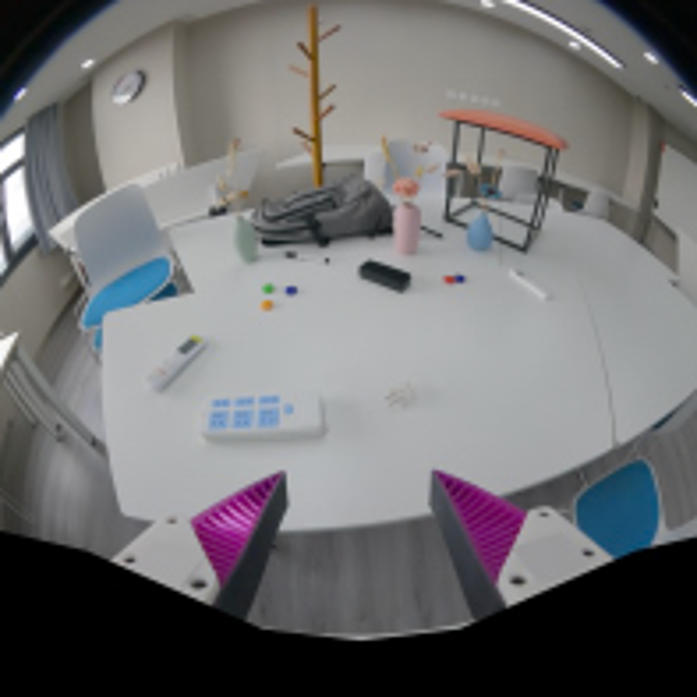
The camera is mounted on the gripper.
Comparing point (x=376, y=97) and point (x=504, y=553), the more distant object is point (x=376, y=97).
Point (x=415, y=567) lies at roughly 38 inches from the camera.
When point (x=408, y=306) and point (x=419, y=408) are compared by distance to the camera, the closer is point (x=419, y=408).
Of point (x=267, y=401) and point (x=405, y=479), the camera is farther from point (x=267, y=401).
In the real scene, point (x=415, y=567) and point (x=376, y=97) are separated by 133 inches, point to point.
